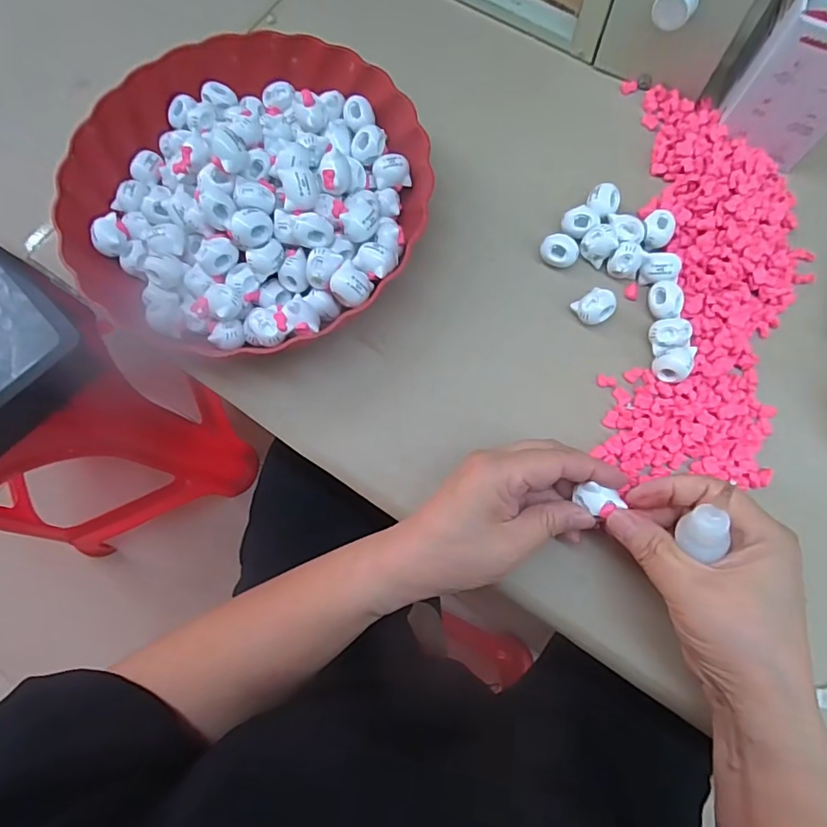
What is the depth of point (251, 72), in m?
0.322
